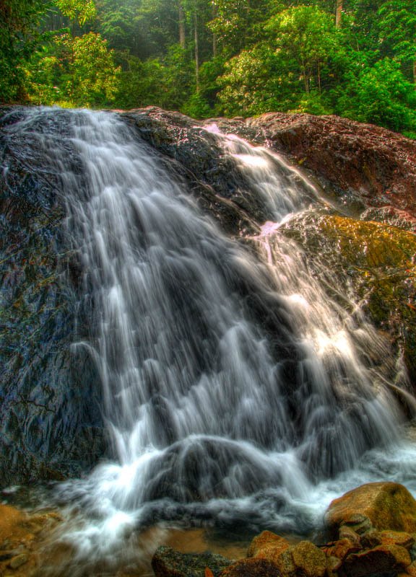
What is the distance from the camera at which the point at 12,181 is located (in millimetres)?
4652

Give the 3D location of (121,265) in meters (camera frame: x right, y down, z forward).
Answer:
(-1.11, -0.29, 4.58)

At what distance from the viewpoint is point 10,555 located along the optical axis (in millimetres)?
2256

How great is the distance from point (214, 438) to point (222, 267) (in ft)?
7.39

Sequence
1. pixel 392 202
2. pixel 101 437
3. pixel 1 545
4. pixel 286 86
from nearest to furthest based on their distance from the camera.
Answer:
pixel 1 545 < pixel 101 437 < pixel 392 202 < pixel 286 86

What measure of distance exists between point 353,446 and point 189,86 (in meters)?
21.8

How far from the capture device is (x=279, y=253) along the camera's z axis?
519 cm

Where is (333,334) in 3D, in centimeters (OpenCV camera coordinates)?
(152, 56, 432)

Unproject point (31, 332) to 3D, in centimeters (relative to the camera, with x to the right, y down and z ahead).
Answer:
(-179, 45, 360)

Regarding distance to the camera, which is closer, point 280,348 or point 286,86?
point 280,348

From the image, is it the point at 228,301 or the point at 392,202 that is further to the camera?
the point at 392,202

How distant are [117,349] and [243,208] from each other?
11.0 feet

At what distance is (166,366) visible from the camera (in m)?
3.93

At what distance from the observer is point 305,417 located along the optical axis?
3.75 meters

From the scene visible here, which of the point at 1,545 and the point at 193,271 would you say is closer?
the point at 1,545

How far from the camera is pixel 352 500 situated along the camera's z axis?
2592 mm

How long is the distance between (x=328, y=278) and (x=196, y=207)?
2338 millimetres

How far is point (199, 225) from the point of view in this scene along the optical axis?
5391 mm

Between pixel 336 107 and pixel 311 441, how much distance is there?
1417 centimetres

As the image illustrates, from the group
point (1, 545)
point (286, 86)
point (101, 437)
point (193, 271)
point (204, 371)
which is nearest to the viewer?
point (1, 545)

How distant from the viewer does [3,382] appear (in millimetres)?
3312

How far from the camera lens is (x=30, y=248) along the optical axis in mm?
4133

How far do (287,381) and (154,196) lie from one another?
342 cm
